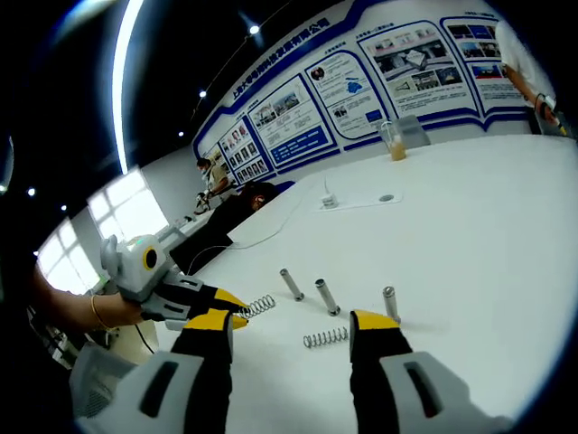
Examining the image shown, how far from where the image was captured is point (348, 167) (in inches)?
38.76

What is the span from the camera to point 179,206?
162.00 inches

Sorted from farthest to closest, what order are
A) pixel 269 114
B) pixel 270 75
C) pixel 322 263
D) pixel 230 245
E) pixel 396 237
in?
pixel 269 114 > pixel 270 75 > pixel 230 245 > pixel 322 263 > pixel 396 237

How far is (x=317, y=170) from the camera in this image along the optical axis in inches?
102.91

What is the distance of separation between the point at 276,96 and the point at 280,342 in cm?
276.4

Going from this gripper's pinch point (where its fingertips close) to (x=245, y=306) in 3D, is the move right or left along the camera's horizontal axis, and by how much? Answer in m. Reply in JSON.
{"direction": "left", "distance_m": 0.062}

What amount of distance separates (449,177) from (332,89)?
1988 millimetres

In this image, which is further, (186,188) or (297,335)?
(186,188)

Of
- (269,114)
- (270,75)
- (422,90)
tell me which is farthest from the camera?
(269,114)

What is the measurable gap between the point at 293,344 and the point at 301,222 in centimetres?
39.1

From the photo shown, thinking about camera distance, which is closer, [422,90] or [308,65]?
[422,90]

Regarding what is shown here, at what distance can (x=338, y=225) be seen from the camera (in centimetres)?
44.4

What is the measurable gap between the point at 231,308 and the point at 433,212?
38.2cm

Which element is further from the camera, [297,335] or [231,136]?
[231,136]

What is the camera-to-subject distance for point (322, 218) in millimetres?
523

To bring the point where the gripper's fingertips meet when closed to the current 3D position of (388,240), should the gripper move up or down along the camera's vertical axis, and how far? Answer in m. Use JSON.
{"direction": "up", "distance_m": 0.031}

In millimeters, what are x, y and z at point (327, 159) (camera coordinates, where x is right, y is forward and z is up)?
(470, 2413, 857)

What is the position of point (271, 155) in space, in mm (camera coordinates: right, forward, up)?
(-339, 2935, 1097)

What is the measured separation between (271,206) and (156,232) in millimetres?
4177

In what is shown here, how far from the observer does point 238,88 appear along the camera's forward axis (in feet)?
7.956

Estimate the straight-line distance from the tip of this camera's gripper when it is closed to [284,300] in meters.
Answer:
0.180

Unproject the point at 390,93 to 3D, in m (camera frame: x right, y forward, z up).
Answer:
(1.018, 1.427, 1.346)

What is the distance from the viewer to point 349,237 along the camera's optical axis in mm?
376

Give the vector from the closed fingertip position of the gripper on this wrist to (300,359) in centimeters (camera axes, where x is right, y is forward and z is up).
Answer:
(0.5, 5.6, -9.7)

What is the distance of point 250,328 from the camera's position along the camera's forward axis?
26.2 centimetres

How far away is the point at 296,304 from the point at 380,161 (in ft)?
2.629

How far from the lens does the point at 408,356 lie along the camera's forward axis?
5.0 centimetres
